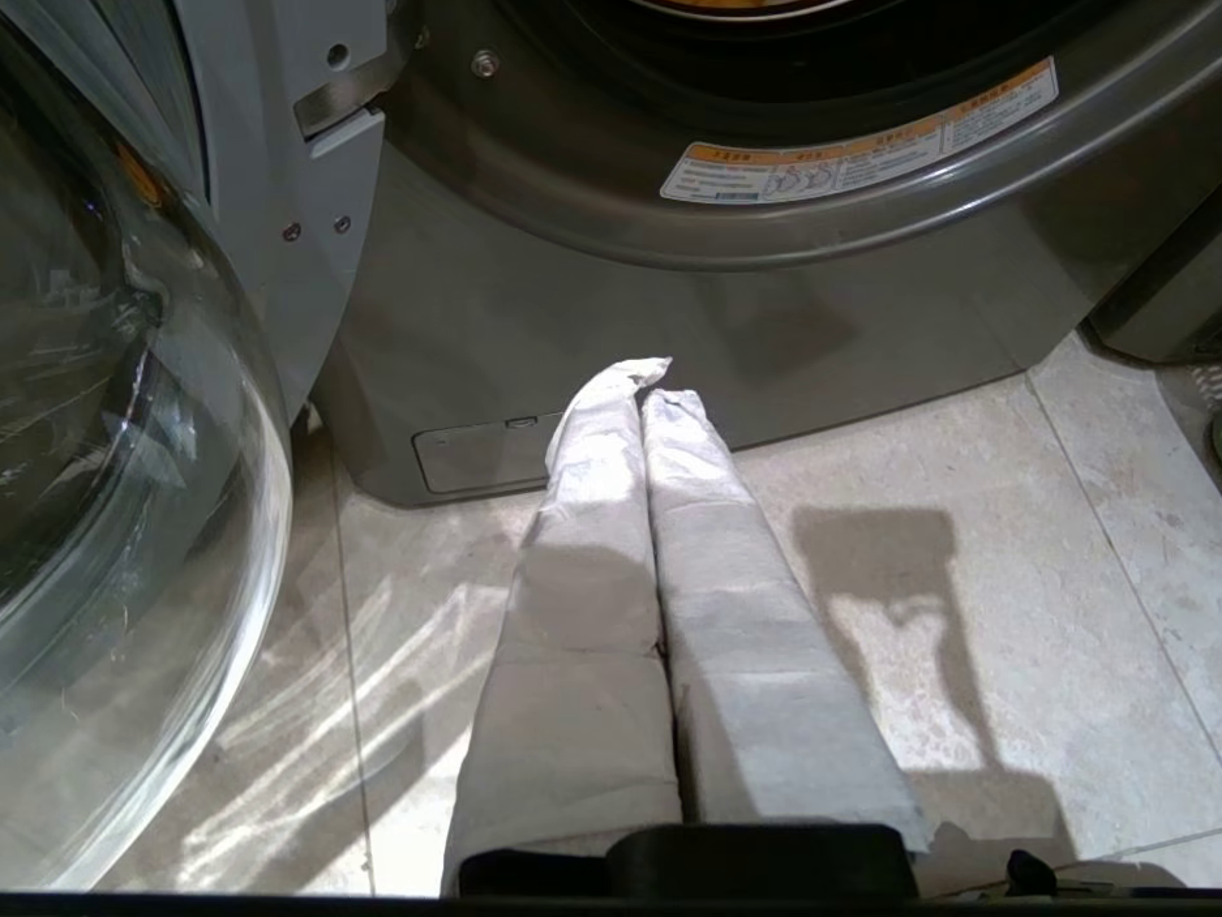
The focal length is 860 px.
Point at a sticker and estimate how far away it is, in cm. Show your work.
Pixel: (724, 175)
Endpoints: (660, 194), (1055, 99)
Apparent size = √((1055 − 660)² + (194 − 99)²) = 406 px
Real size ≈ 24.0 cm
Depth = focal length × real size / apparent size = 860 × 24.0 / 406 = 50.8 cm
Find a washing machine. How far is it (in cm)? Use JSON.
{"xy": [823, 191], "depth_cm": 51.8}
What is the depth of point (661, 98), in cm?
42.3
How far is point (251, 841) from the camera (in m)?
0.631
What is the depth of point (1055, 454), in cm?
77.5
